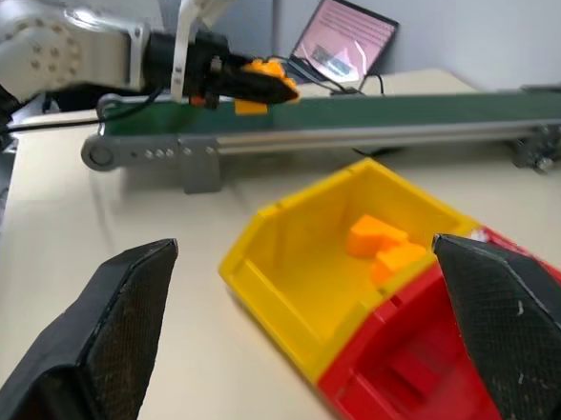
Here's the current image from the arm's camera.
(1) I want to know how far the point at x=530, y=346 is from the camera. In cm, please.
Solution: 6.6 centimetres.
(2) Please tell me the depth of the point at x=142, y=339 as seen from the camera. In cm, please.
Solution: 7.6 centimetres.
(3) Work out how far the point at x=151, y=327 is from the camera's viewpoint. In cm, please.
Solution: 8.1 centimetres.
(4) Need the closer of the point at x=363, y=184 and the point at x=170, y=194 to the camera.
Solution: The point at x=363, y=184.
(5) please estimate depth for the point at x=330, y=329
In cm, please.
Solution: 29.7 centimetres.
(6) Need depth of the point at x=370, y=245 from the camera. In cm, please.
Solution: 34.9 centimetres.
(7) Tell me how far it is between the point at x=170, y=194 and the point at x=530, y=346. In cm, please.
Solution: 39.9 centimetres.
